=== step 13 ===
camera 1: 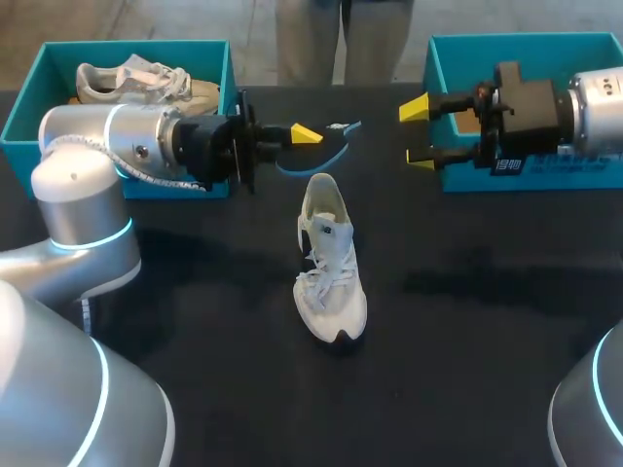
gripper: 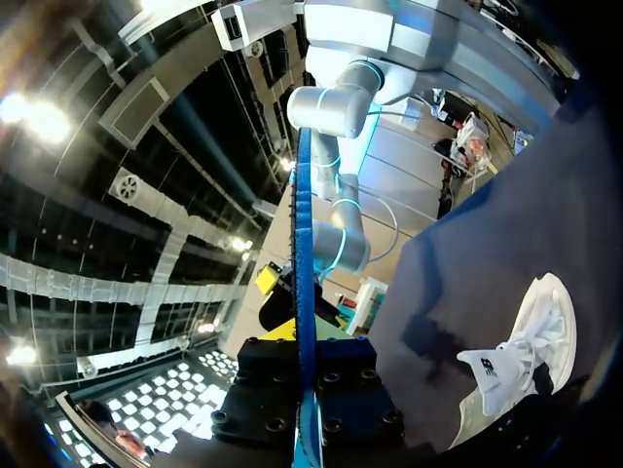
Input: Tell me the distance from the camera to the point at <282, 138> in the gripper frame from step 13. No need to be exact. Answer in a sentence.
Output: The camera sees the point at <282, 138> in the gripper frame from step 13 at a depth of 20 feet.
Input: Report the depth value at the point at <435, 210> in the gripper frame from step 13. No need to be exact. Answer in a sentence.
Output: The point at <435, 210> in the gripper frame from step 13 sits 7 feet from the camera.
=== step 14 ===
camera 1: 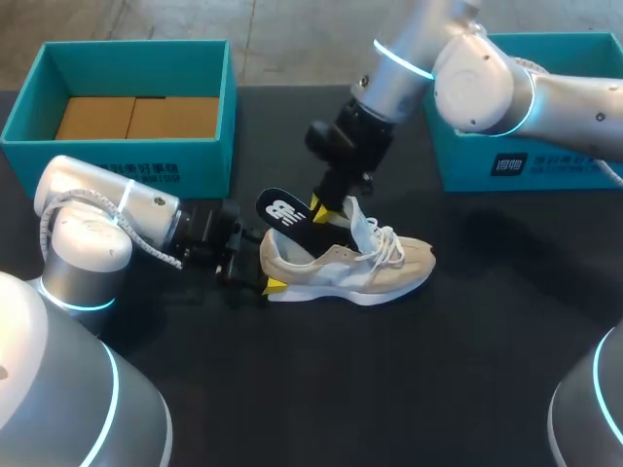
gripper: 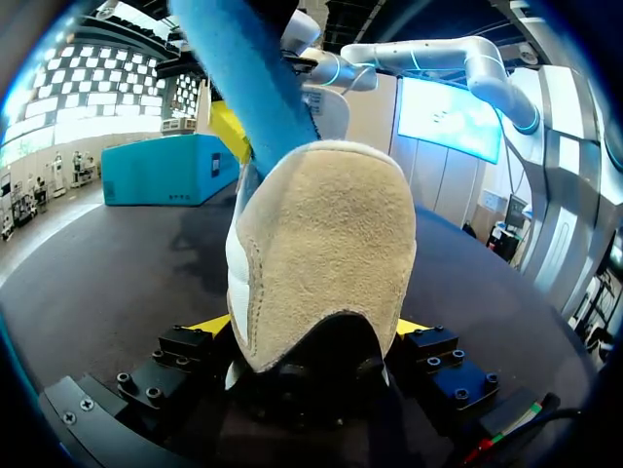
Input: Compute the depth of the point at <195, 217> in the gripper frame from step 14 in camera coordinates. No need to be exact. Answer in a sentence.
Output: Along the camera's viewing axis, the point at <195, 217> in the gripper frame from step 14 is 1 foot out.
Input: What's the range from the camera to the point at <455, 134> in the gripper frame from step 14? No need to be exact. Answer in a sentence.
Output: The camera is separated from the point at <455, 134> in the gripper frame from step 14 by 4 feet.
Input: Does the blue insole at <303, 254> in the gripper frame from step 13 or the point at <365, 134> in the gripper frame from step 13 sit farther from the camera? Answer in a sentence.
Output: Of the blue insole at <303, 254> in the gripper frame from step 13 and the point at <365, 134> in the gripper frame from step 13, the one with the larger depth is the point at <365, 134> in the gripper frame from step 13.
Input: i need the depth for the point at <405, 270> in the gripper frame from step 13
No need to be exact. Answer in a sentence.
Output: Along the camera's viewing axis, the point at <405, 270> in the gripper frame from step 13 is 3 feet out.
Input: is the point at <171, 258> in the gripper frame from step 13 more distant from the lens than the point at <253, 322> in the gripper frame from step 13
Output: yep
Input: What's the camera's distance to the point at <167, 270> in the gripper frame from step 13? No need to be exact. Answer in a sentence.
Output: The picture puts the point at <167, 270> in the gripper frame from step 13 at a depth of 14 feet.
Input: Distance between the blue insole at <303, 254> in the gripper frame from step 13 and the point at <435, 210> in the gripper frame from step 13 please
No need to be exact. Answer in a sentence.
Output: The estimated distance from the point at <435, 210> in the gripper frame from step 13 to the blue insole at <303, 254> in the gripper frame from step 13 is 9 feet.
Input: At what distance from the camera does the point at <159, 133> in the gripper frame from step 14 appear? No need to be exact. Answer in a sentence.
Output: Seen from the camera, the point at <159, 133> in the gripper frame from step 14 lies at a depth of 10 feet.
